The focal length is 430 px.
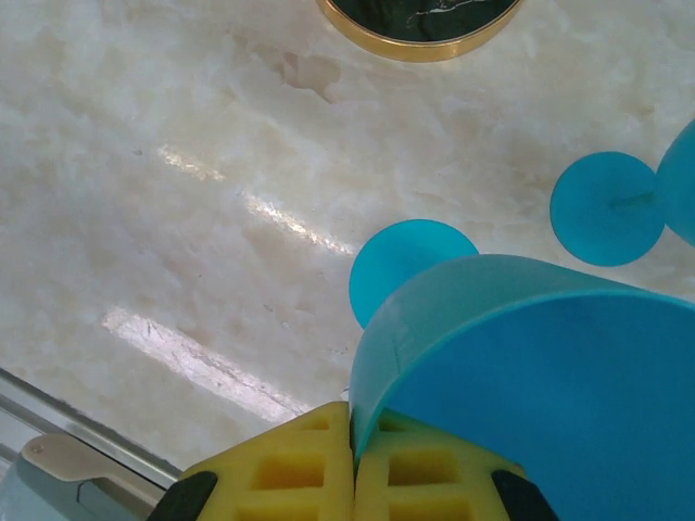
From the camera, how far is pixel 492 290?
0.258 ft

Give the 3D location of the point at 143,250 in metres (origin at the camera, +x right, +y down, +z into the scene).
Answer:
(-0.138, -0.010, 0.287)

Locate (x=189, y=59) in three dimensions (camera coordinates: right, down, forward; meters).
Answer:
(-0.106, -0.139, 0.285)

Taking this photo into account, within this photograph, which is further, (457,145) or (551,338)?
(457,145)

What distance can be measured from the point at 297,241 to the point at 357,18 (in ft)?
0.472

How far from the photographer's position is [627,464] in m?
0.112

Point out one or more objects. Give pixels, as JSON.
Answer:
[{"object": "blue wine glass", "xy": [543, 358]}]

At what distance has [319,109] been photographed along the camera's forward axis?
28.3cm

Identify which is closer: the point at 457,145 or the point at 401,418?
the point at 401,418

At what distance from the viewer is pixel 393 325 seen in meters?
0.094

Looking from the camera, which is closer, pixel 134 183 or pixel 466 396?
pixel 466 396

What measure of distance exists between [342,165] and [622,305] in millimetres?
204

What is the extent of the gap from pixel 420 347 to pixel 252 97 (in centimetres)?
25.8

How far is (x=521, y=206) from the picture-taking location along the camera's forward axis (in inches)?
10.99

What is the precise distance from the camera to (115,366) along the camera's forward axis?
11.35 inches

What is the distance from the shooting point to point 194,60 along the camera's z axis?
0.285m

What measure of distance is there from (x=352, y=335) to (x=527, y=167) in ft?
0.523

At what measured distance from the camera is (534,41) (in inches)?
10.94
